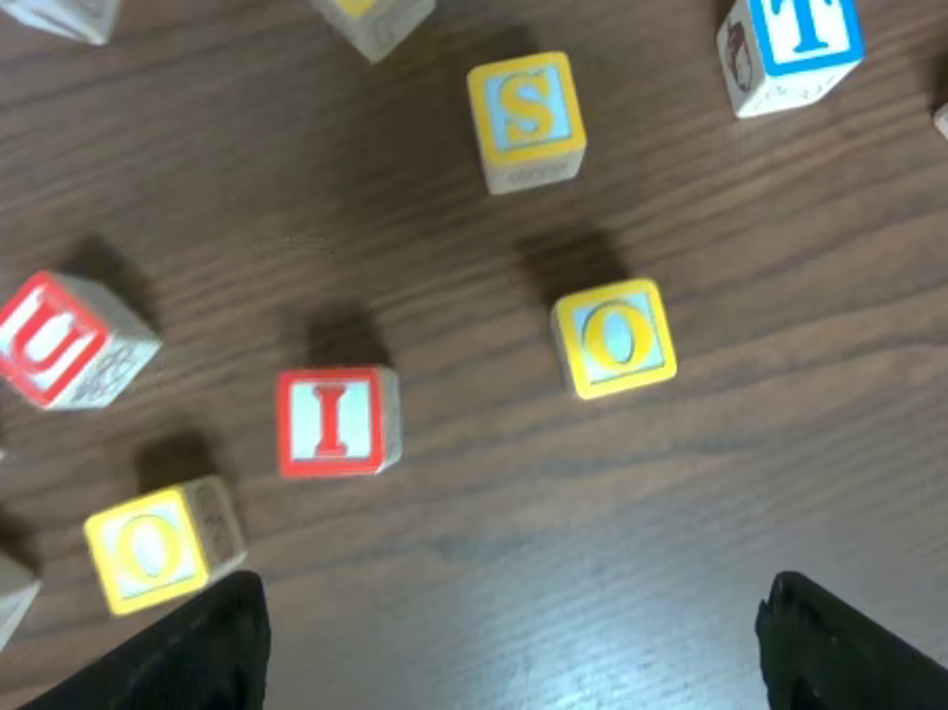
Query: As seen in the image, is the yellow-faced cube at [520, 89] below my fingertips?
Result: No.
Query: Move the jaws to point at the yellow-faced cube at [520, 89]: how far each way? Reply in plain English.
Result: Translate 0 centimeters to the right and 6 centimeters up.
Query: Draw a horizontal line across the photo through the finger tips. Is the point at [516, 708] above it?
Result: No.
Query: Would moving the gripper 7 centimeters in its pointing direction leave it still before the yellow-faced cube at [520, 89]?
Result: yes
